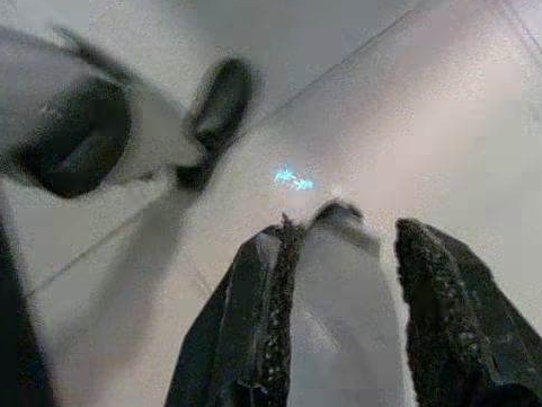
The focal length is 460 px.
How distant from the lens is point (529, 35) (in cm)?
58.7

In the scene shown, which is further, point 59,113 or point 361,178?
point 361,178

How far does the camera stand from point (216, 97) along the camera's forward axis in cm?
64.9

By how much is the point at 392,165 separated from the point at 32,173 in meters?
0.455

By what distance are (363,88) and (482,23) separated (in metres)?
0.186

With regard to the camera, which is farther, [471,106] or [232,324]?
[471,106]

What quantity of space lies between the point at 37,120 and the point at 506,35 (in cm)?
59.1

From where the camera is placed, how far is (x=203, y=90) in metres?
0.662

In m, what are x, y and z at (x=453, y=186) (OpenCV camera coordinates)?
(0.251, -0.024, 0.608)

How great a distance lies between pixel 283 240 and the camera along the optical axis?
100mm

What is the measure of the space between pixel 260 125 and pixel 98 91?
0.384 meters

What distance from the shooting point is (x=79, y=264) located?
2.415 feet

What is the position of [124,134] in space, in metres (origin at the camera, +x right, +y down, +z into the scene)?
(-0.099, -0.048, 0.317)

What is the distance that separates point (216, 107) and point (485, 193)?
39.1 centimetres

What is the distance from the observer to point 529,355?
70 millimetres

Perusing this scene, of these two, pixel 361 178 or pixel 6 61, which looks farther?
pixel 361 178

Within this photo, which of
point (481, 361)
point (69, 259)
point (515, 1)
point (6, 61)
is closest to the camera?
point (481, 361)

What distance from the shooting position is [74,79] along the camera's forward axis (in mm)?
273

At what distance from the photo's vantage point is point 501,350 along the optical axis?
70 millimetres

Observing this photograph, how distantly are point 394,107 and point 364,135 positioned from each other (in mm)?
58

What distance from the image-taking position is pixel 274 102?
0.652m

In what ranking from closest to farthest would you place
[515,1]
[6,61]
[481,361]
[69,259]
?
[481,361], [6,61], [515,1], [69,259]

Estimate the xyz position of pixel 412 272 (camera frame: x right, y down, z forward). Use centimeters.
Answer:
(3.2, 1.5, 10.0)
